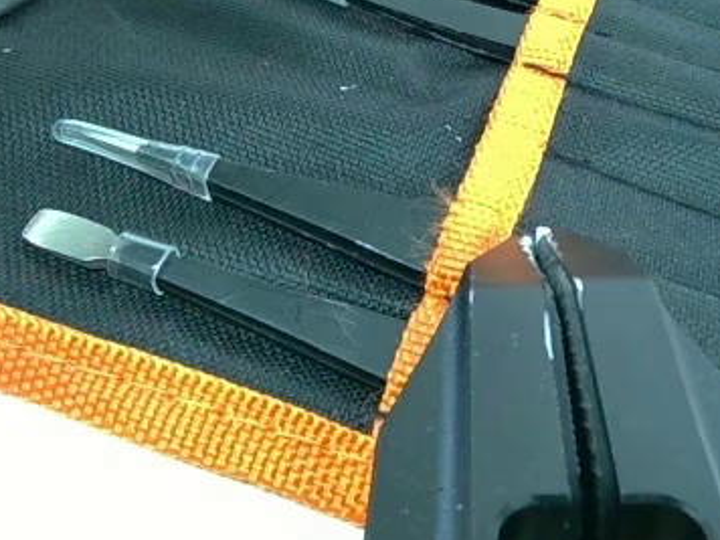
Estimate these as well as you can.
how far past the point at column 21, row 371 is the point at column 308, row 31, depth-wise
Answer: 3.4 cm.
Say the depth of the point at column 385, row 300.
Answer: 11.3 cm.
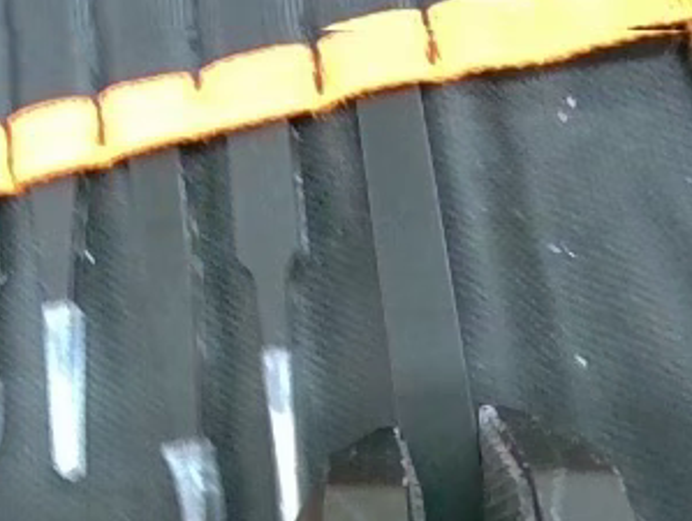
Say the depth of the point at column 473, row 241.
Answer: 11.9 cm.
